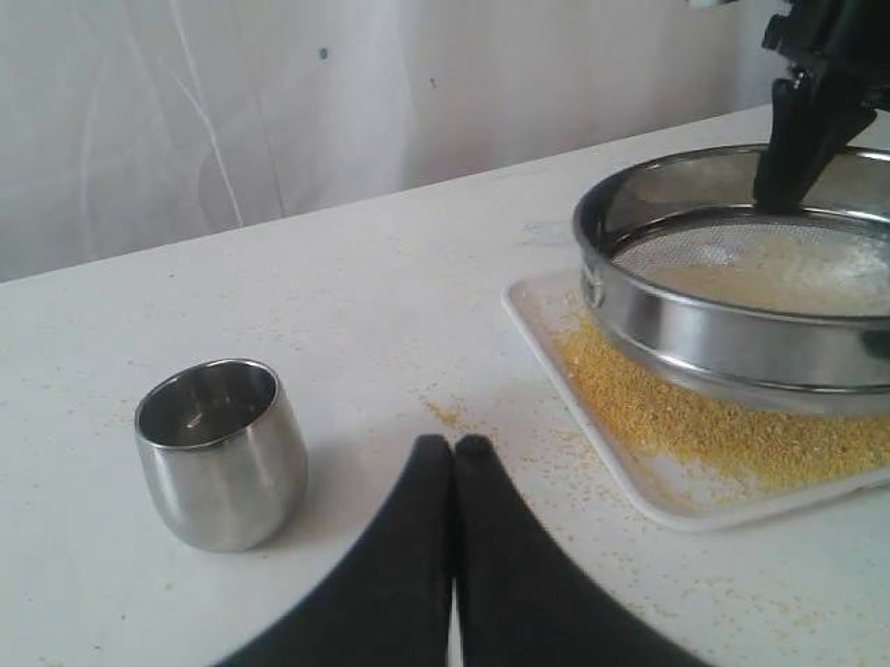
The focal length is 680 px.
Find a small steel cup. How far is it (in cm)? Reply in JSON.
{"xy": [221, 453], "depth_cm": 30.7}
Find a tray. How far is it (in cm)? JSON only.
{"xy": [558, 368], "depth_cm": 44.1}
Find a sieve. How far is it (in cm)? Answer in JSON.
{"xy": [739, 341], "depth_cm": 29.1}
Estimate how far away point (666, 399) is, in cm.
41.0
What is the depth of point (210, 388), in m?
0.36
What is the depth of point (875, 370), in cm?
27.8
